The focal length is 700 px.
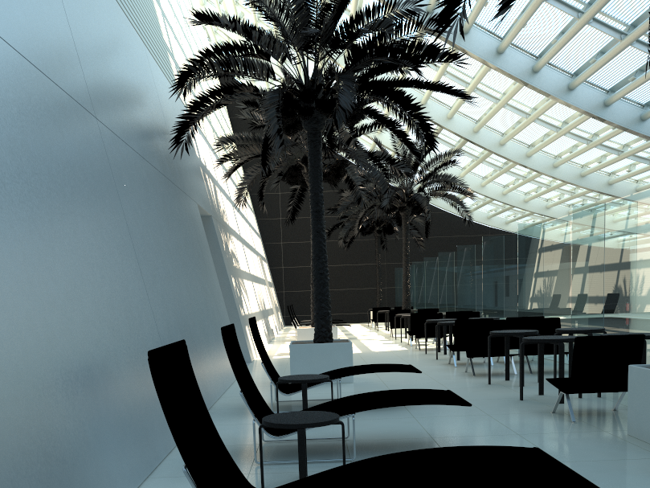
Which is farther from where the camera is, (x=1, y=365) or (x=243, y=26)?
(x=243, y=26)

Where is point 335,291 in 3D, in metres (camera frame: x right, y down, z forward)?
(0.53, 2.43, 36.20)

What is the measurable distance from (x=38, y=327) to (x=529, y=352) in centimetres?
938

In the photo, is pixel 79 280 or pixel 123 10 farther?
pixel 123 10

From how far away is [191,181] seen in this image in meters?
13.7

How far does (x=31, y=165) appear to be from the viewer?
4928 mm

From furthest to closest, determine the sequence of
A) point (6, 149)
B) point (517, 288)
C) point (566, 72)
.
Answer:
point (566, 72) → point (517, 288) → point (6, 149)

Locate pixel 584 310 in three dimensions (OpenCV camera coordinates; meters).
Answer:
(4.07, 1.05, 11.06)

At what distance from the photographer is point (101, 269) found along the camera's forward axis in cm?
581

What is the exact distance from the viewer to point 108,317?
5.58m

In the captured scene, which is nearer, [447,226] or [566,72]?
[566,72]

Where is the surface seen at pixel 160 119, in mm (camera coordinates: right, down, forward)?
(-2653, -1951, 11856)

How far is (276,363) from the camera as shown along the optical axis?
14758 millimetres

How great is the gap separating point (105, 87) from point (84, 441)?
5.04 m

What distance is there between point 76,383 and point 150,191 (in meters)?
4.95

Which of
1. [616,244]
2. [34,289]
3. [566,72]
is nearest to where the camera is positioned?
[34,289]

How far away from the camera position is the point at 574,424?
6.84 m

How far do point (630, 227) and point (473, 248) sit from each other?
9.39 m

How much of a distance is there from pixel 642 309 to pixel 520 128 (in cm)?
1287

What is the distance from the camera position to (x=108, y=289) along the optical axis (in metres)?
5.83

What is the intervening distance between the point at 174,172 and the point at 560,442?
7.83 m

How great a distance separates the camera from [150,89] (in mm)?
11737

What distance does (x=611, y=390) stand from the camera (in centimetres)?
712
